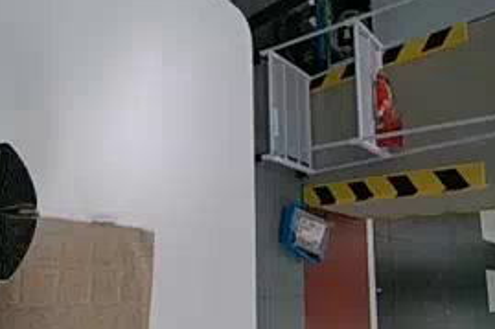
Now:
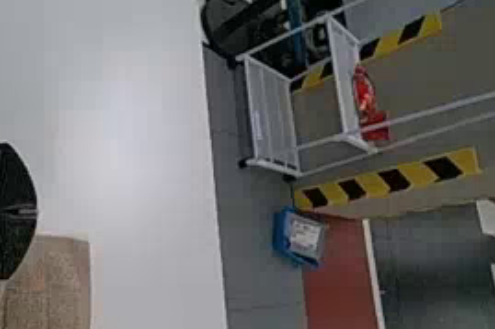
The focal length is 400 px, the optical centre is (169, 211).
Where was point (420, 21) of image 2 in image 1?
[447, 31]
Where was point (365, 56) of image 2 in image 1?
[387, 61]
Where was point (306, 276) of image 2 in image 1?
[307, 270]
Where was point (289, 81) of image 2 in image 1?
[310, 79]
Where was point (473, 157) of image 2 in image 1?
[482, 172]
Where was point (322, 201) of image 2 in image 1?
[331, 199]
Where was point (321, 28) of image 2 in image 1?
[346, 29]
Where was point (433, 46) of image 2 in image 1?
[456, 58]
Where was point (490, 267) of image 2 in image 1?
[485, 273]
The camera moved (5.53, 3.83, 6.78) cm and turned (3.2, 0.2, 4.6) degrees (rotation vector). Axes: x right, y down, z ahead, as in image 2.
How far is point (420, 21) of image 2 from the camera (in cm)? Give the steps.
In image 1: (447, 31)
Lens distortion: small
Corrected for the turn = (447, 31) rotated by (-3.2, -0.2, -4.6) degrees = (424, 37)
Parallax in y = 37 − 21 = 16 px
Pixels from centre = 37 − 211 = -174 px
Depth = (focal length × move down − pixels from centre × move ahead) ÷ parallax = (400 × 3.83 − (-174) × 6.78) ÷ 16 = (1532 − (-1179.72)) ÷ 16 = 2711.72 ÷ 16 = 169.5 cm
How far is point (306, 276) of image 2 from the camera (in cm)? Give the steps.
In image 1: (307, 270)
Lens distortion: small
Corrected for the turn = (307, 270) rotated by (-3.2, -0.2, -4.6) degrees = (312, 282)
Parallax in x = 312 − 306 = 6 px, too small to triangulate
Estimated depth ≈ 204.5 cm
